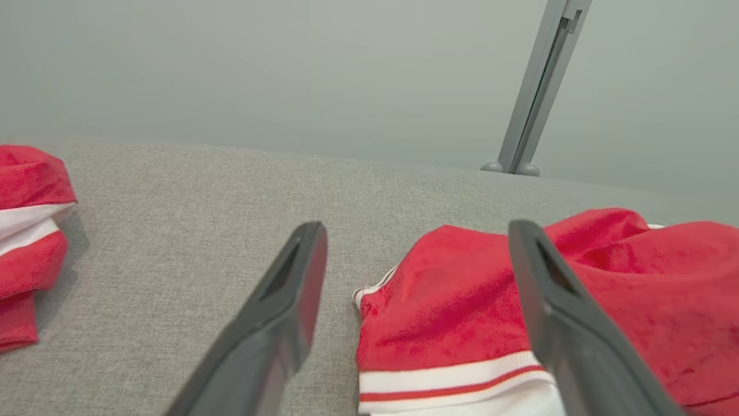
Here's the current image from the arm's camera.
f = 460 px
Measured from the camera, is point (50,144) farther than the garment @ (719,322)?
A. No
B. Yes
B.
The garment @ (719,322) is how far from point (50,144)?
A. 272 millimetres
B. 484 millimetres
B.
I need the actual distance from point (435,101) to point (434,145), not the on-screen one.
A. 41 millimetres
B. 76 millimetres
B.
